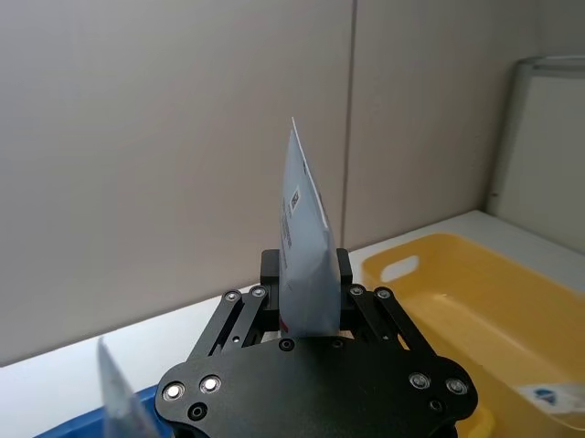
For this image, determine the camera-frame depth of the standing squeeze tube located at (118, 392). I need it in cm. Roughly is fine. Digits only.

29

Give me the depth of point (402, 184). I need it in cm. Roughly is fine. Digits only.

79

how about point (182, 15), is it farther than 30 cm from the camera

yes

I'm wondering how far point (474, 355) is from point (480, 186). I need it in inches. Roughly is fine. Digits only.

22

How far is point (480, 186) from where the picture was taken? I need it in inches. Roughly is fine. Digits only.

38

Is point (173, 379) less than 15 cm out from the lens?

yes

